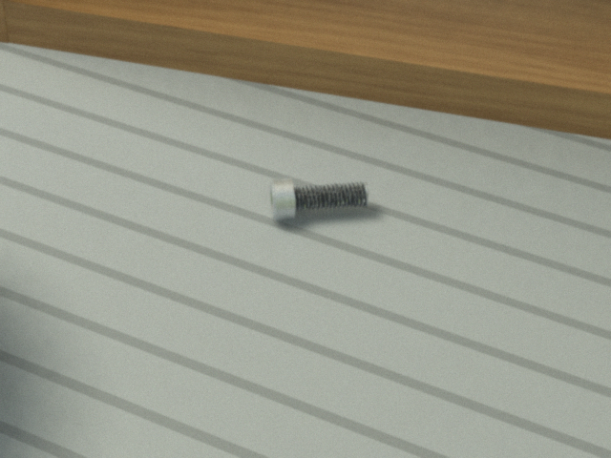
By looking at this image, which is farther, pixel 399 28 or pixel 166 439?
pixel 399 28

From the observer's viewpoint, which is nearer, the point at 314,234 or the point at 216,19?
the point at 314,234

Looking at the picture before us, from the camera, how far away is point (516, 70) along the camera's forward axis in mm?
498

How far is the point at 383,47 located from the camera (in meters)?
0.509

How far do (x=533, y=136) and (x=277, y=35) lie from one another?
0.092m

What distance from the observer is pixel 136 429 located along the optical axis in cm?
39.0

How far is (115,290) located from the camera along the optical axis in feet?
1.423

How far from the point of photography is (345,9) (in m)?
0.529

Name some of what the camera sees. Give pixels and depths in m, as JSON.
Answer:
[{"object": "bolt", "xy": [313, 197], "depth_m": 0.457}]

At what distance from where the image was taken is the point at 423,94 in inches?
19.95

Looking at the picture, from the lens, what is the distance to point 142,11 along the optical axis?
0.527 meters

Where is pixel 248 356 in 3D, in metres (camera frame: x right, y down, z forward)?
(-0.015, 0.034, 0.412)

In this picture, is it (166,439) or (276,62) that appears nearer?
(166,439)

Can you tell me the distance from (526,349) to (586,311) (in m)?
0.025

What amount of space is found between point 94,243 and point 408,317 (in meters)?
0.097

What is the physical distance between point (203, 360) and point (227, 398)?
0.054 ft

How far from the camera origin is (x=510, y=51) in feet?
1.665

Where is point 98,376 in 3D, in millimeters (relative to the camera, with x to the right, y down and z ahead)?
(-55, 39, 405)
